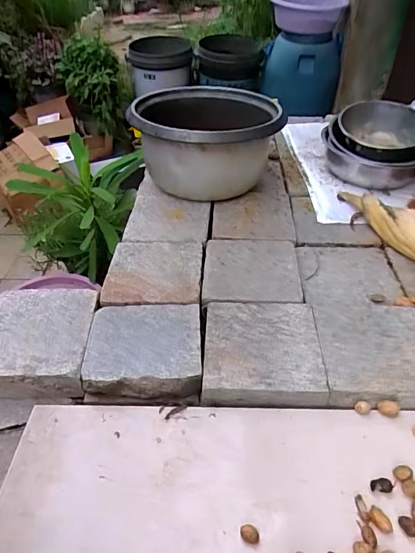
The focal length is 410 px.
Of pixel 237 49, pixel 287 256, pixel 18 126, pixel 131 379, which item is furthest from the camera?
pixel 18 126

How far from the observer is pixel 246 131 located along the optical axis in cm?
67.8

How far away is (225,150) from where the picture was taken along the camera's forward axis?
0.682m

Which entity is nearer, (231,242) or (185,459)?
(185,459)

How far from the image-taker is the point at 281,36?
198.8cm

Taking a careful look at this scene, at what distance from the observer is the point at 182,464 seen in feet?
1.456

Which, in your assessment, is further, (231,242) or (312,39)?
(312,39)

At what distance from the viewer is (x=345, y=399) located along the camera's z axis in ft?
1.592

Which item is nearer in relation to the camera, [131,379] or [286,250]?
[131,379]

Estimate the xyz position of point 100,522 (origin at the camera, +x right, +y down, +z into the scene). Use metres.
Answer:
(-0.104, 0.238, 0.404)

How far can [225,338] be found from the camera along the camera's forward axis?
54.4cm

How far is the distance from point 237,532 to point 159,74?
1.987 meters

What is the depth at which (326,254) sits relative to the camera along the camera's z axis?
2.291ft

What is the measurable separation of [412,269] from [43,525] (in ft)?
1.964

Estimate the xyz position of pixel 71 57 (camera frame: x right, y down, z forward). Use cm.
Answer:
(-64.5, -103.4, 190.4)

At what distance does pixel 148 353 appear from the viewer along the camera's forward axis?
1.703 ft

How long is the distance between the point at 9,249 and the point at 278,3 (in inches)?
59.94

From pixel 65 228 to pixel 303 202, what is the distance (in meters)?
0.604

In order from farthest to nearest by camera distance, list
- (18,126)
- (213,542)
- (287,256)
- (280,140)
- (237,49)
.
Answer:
1. (18,126)
2. (237,49)
3. (280,140)
4. (287,256)
5. (213,542)

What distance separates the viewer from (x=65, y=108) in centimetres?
194.4

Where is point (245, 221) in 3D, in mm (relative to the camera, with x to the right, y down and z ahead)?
(67, -99, 739)

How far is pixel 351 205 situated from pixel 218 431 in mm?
489

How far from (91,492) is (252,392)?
202mm
